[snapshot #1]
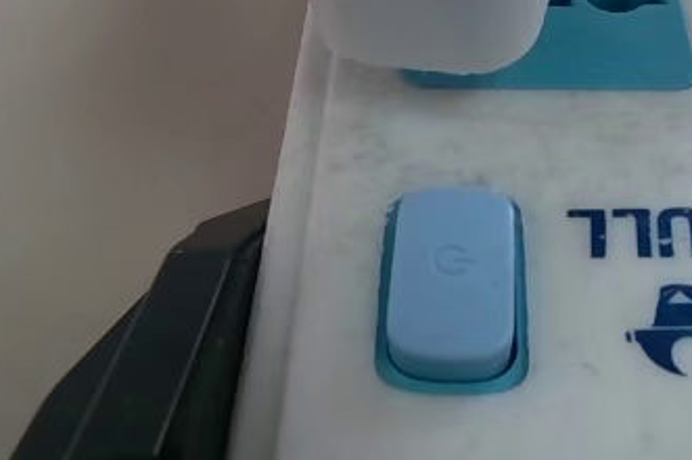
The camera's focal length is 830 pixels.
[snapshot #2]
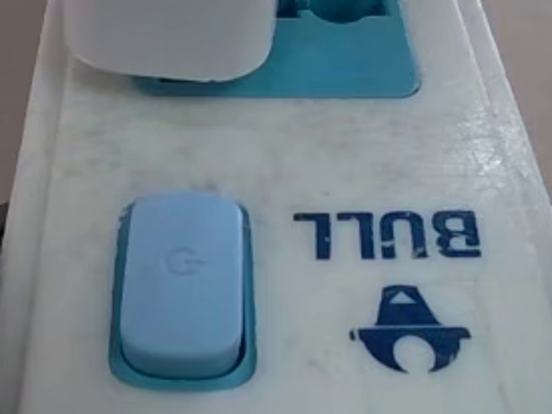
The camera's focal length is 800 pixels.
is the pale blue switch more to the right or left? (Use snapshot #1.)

Right

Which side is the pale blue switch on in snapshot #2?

Left

